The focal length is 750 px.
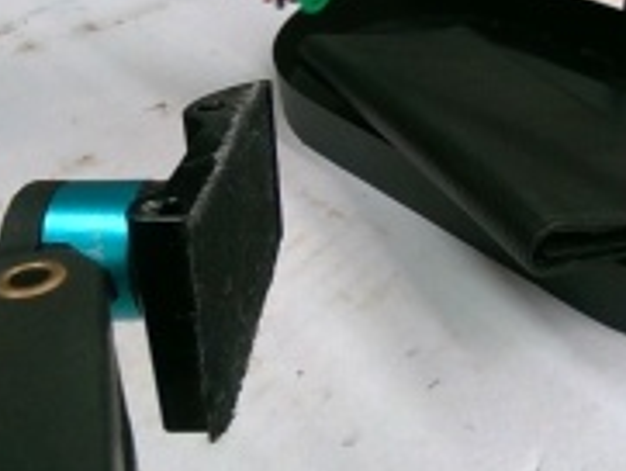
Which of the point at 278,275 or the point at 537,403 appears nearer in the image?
the point at 537,403

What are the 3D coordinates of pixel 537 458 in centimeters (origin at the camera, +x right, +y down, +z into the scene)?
(6.6, 6.5, 22.0)

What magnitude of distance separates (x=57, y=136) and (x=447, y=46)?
0.198 meters

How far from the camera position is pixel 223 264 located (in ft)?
0.291

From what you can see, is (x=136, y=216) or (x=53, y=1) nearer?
(x=136, y=216)

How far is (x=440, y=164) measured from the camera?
0.259 meters

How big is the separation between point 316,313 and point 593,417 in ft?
0.330

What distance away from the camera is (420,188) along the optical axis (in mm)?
291

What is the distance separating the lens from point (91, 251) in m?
0.085

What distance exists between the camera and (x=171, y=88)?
1.343 feet

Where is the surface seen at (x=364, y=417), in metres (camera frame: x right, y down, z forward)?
(0.017, 0.056, 0.240)

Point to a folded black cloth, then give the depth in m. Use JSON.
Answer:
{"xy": [499, 143], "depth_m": 0.259}

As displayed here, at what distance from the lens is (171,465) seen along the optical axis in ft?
0.779

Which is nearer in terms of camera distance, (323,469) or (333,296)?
(323,469)

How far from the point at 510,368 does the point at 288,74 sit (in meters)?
0.193

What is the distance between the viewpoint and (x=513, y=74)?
0.326m

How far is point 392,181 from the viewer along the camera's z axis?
1.007ft
